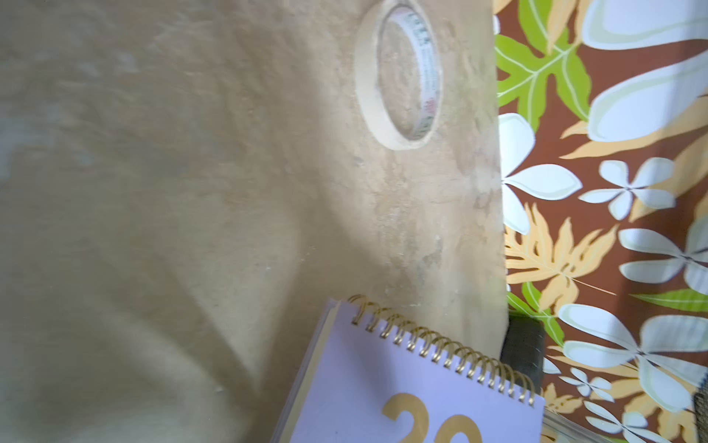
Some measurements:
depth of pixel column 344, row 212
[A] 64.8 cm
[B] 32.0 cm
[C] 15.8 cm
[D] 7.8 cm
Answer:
C
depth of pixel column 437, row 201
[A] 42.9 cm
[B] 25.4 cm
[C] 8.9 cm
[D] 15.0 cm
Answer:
B
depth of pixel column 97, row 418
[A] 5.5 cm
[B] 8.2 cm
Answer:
B
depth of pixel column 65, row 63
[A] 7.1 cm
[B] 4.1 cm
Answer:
A
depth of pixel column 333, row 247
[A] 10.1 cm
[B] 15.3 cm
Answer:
B
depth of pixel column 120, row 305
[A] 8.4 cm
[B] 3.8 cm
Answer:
A
